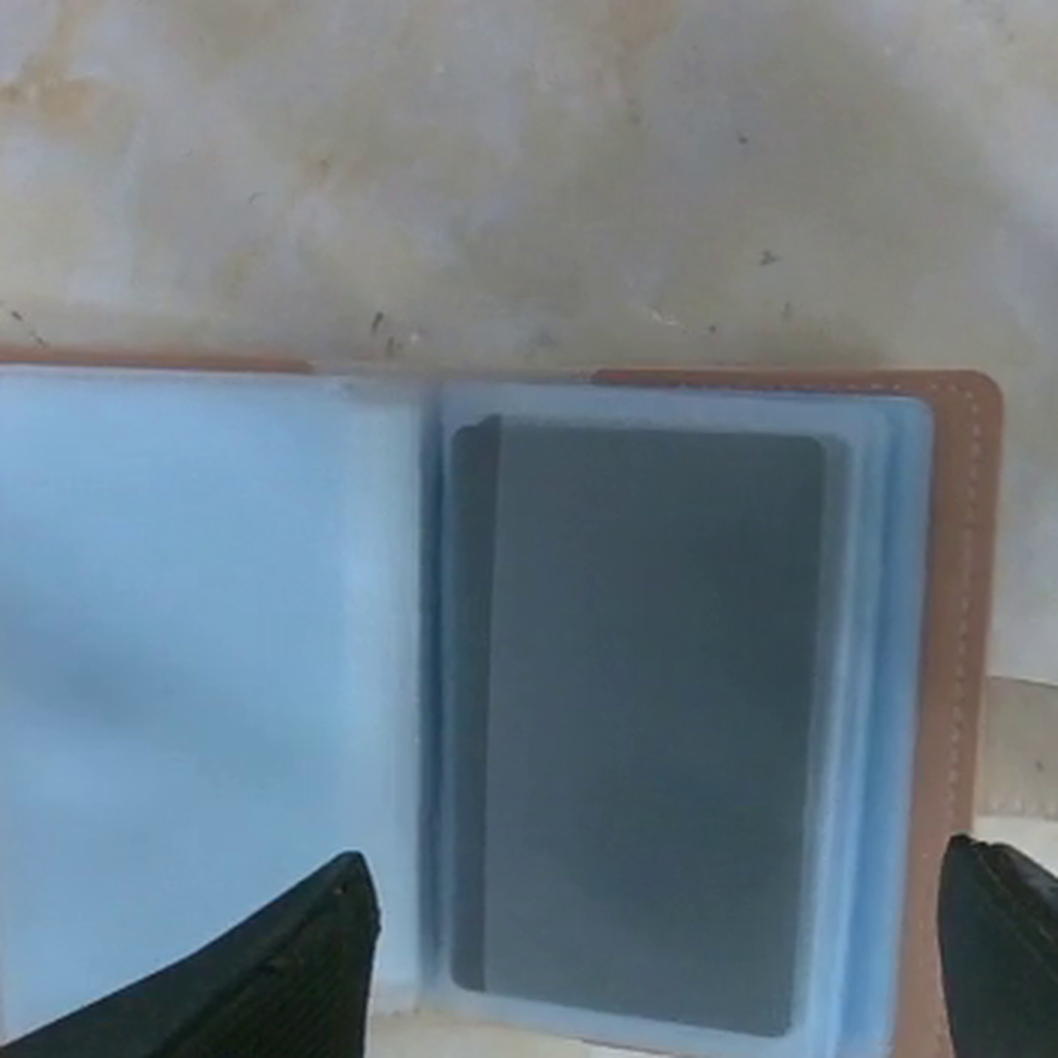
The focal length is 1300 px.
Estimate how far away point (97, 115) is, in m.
0.177
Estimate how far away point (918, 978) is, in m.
0.192
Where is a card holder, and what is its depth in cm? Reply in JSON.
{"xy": [527, 635], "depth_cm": 18.4}
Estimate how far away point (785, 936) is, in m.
0.185
